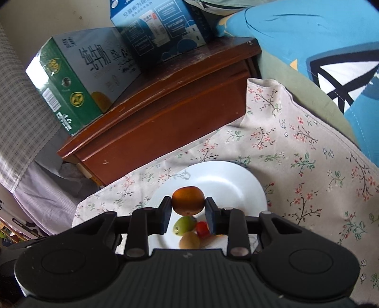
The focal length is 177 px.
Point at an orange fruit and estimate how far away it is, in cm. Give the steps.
Pixel: (188, 200)
Edge pixels: (187, 186), (189, 215)
Span in pixels = √((189 - 187)² + (215 - 186)²) = 29 px
Real span ≈ 2.4 cm
Depth = focal length · real span / span in pixels = 177 · 2.4 / 29 = 14.6 cm
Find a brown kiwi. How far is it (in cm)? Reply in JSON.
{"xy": [189, 240], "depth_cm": 21.2}
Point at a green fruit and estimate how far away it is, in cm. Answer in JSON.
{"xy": [183, 225], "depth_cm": 23.3}
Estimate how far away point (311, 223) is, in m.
0.17
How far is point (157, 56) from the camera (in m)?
0.47
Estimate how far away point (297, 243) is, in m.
0.05
